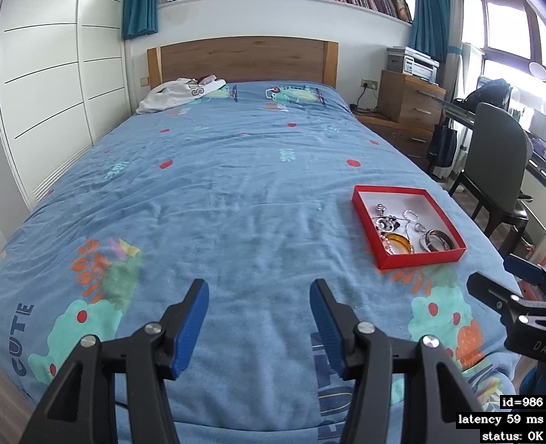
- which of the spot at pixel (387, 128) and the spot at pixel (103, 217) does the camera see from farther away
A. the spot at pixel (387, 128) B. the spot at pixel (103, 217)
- A
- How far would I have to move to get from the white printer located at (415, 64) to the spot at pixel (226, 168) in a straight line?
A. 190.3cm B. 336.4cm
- A
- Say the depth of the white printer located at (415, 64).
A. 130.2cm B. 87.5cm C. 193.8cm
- A
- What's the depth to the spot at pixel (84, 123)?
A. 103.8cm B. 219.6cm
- A
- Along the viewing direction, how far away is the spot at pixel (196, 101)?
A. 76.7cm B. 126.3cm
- B
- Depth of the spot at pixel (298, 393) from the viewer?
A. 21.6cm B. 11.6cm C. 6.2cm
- A
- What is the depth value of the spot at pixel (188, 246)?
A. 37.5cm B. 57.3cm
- A
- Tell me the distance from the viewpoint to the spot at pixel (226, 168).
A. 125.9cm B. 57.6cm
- B
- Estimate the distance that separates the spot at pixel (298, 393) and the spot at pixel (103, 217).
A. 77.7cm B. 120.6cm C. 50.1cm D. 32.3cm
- C
